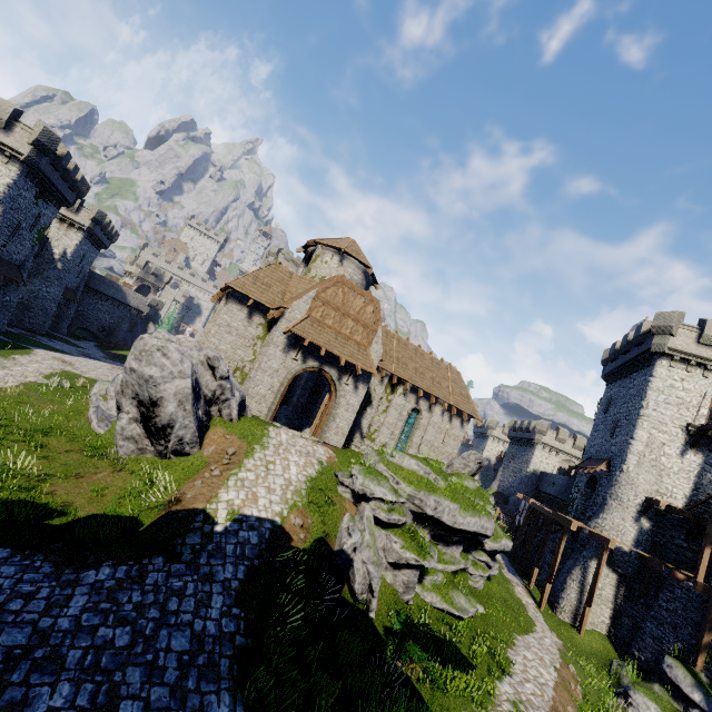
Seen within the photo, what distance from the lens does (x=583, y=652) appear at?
20094mm

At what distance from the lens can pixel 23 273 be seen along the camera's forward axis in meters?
34.8

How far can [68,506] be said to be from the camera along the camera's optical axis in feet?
36.0

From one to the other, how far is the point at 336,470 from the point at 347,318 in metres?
8.62

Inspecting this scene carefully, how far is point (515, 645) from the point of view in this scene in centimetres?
1528

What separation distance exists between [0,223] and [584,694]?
151 ft

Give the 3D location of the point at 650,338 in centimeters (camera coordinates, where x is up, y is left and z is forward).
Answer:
(135, -2308, 2792)

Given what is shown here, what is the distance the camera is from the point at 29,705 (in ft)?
17.6

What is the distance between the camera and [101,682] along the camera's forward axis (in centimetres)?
611

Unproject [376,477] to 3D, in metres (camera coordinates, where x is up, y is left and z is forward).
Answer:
(-5.34, -0.90, 15.60)

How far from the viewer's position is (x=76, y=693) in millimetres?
5793

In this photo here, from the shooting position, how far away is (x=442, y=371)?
2927 cm

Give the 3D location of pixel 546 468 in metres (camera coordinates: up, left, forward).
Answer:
(-16.10, -27.20, 50.75)

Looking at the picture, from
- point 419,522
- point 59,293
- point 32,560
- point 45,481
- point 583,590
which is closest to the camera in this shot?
point 32,560

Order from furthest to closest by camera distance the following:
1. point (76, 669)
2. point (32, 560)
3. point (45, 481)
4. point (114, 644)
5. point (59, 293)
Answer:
point (59, 293), point (45, 481), point (32, 560), point (114, 644), point (76, 669)

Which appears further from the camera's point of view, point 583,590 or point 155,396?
point 583,590

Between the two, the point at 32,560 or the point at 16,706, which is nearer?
the point at 16,706

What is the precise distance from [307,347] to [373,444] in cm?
964

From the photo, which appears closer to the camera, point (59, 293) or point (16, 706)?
point (16, 706)

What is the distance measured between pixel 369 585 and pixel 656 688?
16313 millimetres

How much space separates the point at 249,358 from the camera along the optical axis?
70.5 ft

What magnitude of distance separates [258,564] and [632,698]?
19.3m

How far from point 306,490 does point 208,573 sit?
5.33 m
